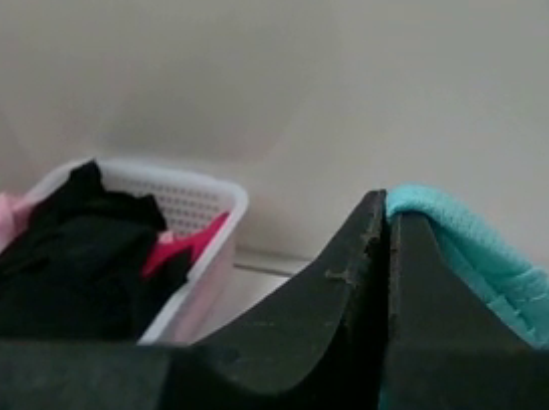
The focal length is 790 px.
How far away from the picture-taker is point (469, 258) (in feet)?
0.48

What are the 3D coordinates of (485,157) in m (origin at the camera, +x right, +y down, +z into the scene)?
(0.195, -0.043, 0.716)

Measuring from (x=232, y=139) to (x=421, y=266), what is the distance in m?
0.75

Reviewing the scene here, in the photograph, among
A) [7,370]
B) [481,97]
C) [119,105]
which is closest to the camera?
[7,370]

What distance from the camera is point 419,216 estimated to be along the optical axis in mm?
132

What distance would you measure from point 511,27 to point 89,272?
1.499ft

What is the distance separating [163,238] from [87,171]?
11.8 centimetres

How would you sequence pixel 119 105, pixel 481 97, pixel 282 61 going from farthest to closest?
pixel 119 105, pixel 282 61, pixel 481 97

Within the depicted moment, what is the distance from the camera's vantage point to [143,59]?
0.82m

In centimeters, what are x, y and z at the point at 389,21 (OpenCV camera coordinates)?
(9.6, -15.6, 65.5)

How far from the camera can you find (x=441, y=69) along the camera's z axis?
0.67m

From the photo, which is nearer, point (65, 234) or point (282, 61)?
point (282, 61)

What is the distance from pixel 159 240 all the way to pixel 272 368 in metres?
0.82

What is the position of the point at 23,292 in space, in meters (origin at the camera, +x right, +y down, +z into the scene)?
(-0.223, 0.076, 0.781)

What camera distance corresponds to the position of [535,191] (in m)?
0.72

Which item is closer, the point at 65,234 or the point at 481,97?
the point at 481,97

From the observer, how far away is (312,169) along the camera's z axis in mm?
831

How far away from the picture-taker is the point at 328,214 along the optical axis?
871 mm

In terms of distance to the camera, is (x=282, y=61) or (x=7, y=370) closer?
(x=7, y=370)

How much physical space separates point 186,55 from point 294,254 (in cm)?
27.8

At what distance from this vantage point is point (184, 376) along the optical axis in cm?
3.7

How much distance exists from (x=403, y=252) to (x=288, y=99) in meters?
0.67

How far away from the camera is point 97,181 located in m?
0.94
